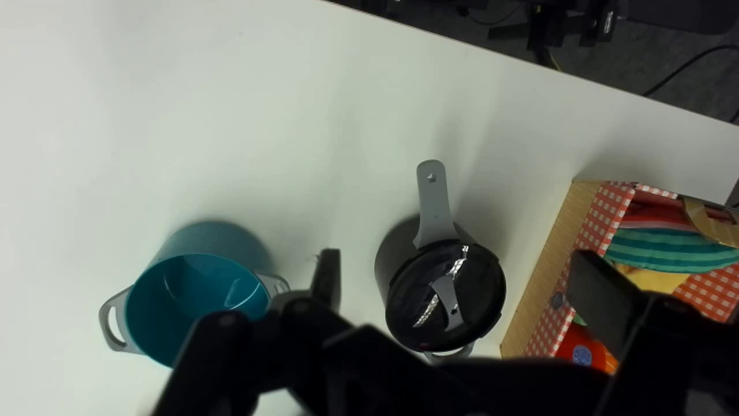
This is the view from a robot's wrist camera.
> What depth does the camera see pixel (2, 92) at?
33.9cm
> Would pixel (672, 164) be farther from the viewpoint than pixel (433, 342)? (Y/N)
Y
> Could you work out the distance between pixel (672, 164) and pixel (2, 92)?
64.7cm
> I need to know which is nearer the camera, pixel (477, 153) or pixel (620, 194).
pixel (620, 194)
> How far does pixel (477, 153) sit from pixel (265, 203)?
21.6cm
